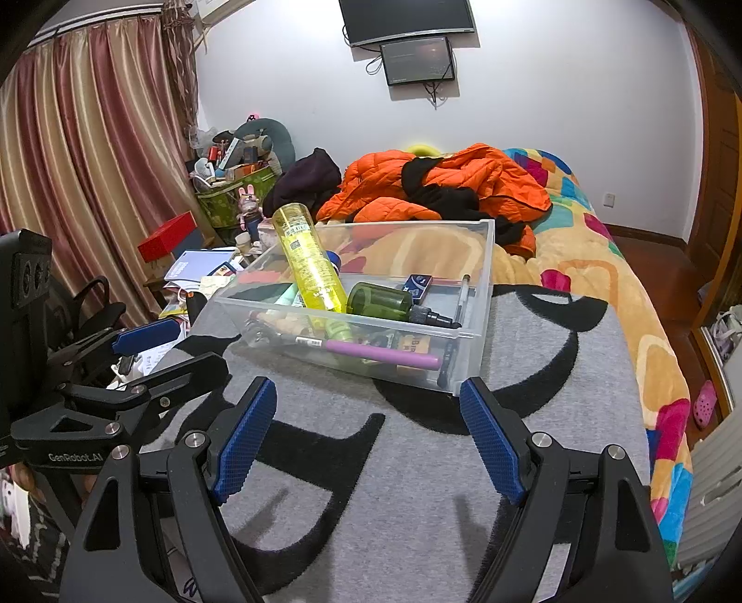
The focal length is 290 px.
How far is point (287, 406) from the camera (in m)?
0.239
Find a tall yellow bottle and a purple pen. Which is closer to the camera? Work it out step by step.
Tall yellow bottle: at (309, 260), depth ≈ 29.2 cm
Purple pen: at (385, 355), depth ≈ 21.0 cm
Compare the depths: 21.0 < 29.2
Answer: purple pen
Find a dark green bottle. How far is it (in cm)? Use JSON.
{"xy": [383, 302], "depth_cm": 25.1}
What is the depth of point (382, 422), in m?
0.209
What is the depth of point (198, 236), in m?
1.146
